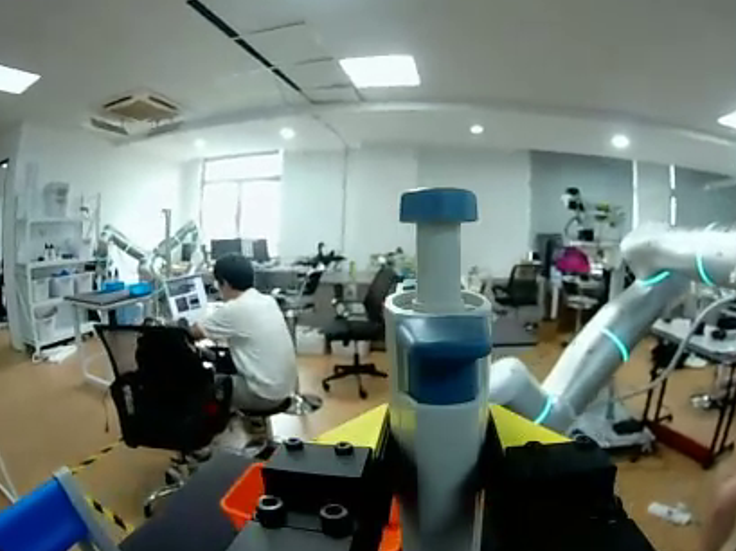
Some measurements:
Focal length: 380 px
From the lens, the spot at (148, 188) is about 509.2 centimeters away.
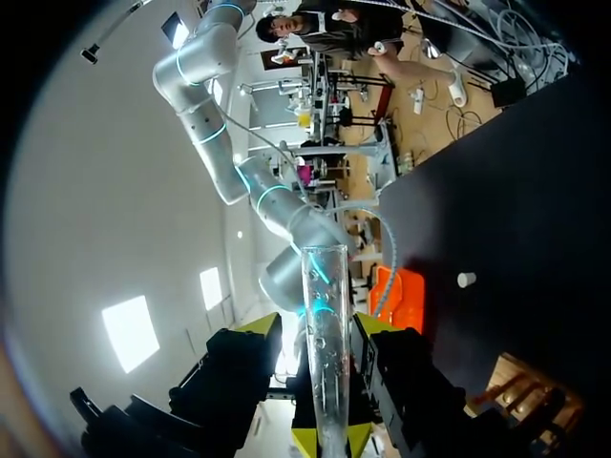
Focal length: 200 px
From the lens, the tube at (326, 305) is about 9.2 centimeters away.
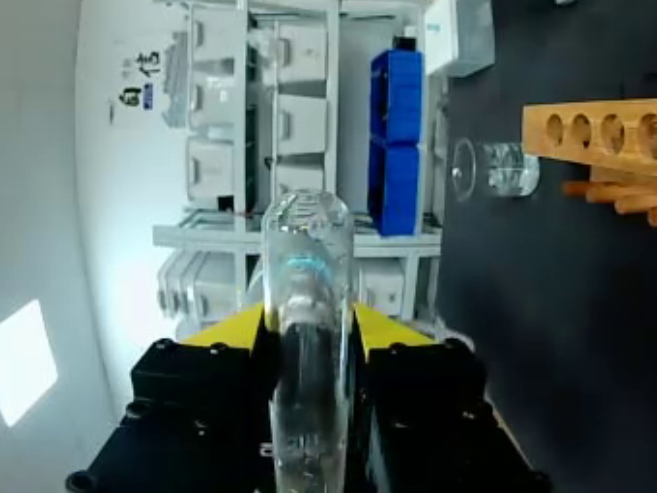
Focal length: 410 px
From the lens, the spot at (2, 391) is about 159.1 centimeters away.
